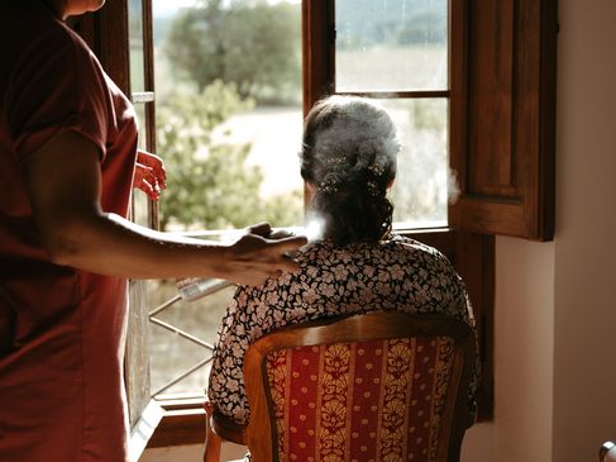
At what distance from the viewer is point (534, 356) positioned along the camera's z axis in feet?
8.63

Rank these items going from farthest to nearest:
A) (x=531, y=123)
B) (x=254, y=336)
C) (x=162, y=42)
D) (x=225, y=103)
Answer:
1. (x=162, y=42)
2. (x=225, y=103)
3. (x=531, y=123)
4. (x=254, y=336)

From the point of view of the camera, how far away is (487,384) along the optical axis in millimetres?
2837

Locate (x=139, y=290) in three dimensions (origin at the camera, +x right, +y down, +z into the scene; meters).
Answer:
(-0.39, 0.14, 2.25)

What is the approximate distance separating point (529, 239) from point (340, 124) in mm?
802

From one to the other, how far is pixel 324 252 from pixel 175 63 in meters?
6.78

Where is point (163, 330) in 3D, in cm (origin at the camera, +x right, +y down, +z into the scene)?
(-94, 65, 630)

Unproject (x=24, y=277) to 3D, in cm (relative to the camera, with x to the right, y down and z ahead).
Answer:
(-35, 6, 121)

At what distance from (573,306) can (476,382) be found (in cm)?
68

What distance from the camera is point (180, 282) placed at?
1777mm

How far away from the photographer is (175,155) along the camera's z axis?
5.93m

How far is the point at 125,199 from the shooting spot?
130 centimetres

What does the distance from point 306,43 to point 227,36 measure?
6.31 m

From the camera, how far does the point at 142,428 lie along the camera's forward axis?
91.4 inches

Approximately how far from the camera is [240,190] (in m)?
6.12

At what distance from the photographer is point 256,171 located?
6.18 metres

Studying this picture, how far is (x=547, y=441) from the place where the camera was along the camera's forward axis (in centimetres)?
260

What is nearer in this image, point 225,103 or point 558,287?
point 558,287

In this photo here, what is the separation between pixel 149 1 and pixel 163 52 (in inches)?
232

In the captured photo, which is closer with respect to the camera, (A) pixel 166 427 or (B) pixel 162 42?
(A) pixel 166 427

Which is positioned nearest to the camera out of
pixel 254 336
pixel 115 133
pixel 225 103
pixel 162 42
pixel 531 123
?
pixel 115 133

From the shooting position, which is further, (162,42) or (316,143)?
(162,42)

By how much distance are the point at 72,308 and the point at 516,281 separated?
170 cm
